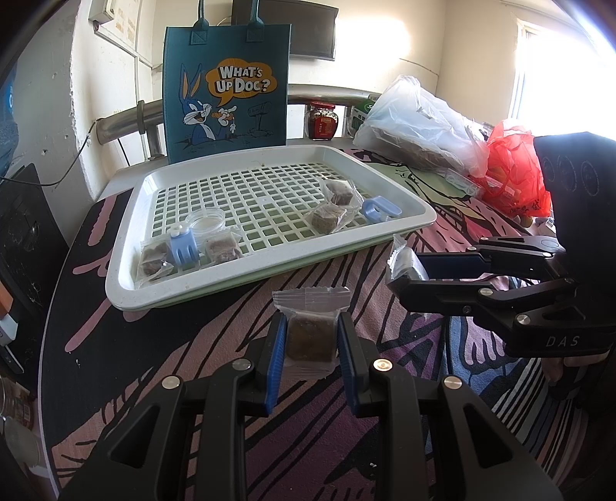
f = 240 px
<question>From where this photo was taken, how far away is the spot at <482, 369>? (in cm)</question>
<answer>13.2 centimetres</answer>
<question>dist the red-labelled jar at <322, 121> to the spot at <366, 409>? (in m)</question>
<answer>0.598 metres</answer>
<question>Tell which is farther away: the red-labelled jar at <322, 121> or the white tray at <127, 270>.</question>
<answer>the red-labelled jar</answer>
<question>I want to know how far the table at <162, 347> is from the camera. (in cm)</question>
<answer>13.3 centimetres</answer>
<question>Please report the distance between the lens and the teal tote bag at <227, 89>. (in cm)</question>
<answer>35.6 centimetres</answer>
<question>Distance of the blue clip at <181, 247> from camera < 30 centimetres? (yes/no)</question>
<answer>yes</answer>
